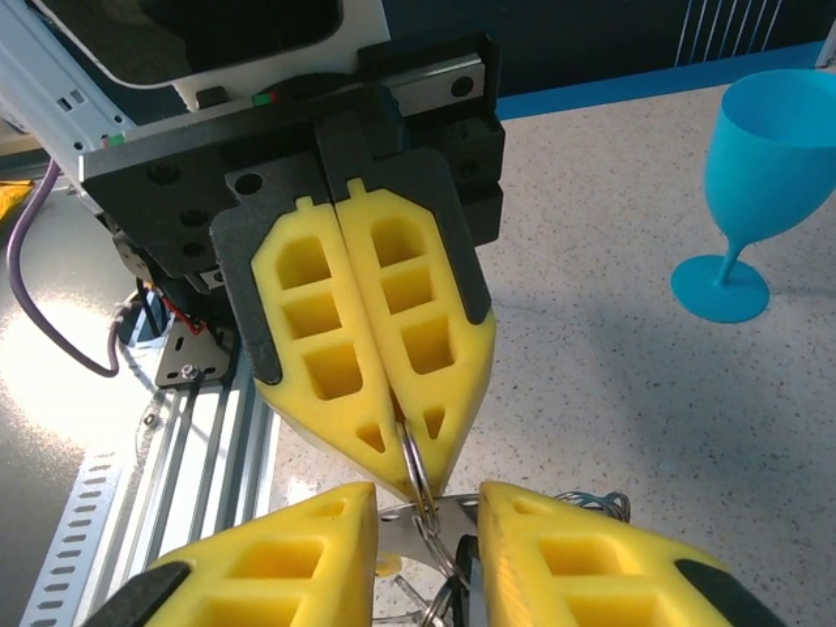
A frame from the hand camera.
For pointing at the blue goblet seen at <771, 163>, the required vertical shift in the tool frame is up.
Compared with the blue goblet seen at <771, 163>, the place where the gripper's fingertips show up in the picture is lower.
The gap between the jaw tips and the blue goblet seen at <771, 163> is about 31.1 cm.
